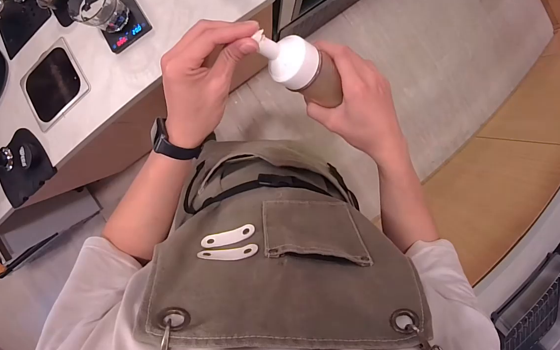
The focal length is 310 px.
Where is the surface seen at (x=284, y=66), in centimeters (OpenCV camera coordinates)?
(0.7, -10.9, 29.6)

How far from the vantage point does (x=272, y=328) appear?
0.201 metres

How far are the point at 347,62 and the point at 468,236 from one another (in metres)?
0.798

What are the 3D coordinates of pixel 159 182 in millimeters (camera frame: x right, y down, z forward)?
(-138, 11, 333)

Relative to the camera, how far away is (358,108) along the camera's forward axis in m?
0.329

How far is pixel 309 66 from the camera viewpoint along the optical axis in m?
0.301

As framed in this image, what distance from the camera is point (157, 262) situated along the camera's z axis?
276 mm

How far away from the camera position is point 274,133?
1480mm

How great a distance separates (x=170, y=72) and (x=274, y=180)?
0.229m

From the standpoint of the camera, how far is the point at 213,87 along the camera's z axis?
279 mm

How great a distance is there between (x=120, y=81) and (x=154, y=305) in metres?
0.473

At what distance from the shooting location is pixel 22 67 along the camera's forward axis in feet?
1.632

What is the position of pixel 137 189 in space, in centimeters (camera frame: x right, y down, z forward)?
(-16.8, 2.0, 33.8)

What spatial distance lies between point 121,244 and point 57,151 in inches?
14.53

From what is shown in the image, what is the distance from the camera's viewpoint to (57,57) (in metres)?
0.500

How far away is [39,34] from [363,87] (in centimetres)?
69.8

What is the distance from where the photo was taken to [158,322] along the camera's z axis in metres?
0.202
